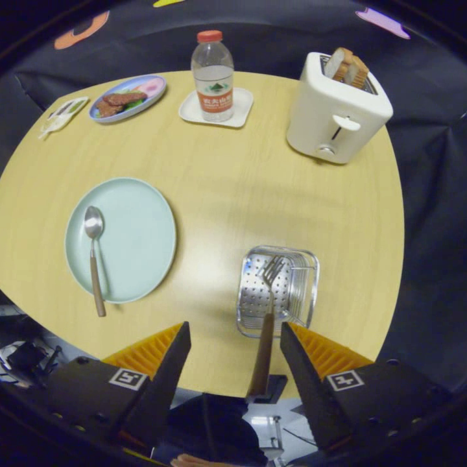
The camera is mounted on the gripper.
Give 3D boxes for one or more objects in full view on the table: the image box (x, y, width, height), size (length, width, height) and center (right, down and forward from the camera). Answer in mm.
light green plate: [65, 178, 111, 126], [218, 211, 18], [-186, 8, 287] mm

